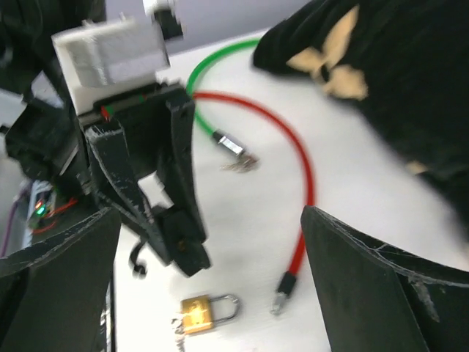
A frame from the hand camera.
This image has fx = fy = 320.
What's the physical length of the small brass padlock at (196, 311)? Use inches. I'd put the small brass padlock at (196, 311) at 2.6 in.
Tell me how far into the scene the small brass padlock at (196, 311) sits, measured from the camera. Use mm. Close to 353 mm.
